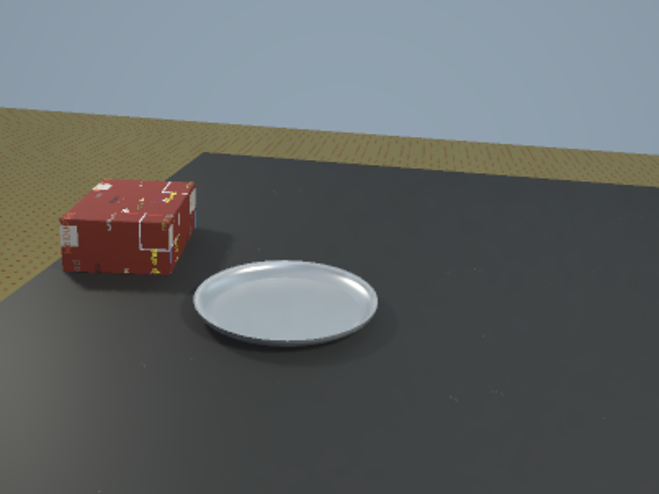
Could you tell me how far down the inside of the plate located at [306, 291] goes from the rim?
approximately 1 cm
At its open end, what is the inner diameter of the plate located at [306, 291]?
approximately 15 cm
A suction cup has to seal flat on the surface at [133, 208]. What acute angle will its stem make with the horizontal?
approximately 90°
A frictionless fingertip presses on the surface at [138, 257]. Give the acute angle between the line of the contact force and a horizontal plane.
approximately 0°
